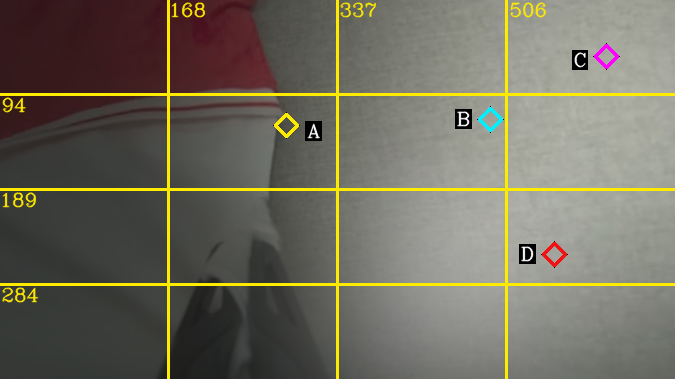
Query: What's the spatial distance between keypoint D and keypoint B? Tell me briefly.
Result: Measured point to point, keypoint D and keypoint B are 0.055m apart.
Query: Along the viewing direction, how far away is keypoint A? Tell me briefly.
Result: Keypoint A has a depth from the camera of 0.184m.
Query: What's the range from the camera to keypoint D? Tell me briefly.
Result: From where the picture was taken, keypoint D is about 0.177m away.
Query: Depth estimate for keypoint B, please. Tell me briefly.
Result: From the lens, keypoint B is about 0.188m away.
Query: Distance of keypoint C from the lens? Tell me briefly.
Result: Keypoint C sits 0.196m from the camera.
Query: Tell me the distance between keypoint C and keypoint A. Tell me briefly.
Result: Taking depth into account, keypoint C and keypoint A are 0.124m apart.
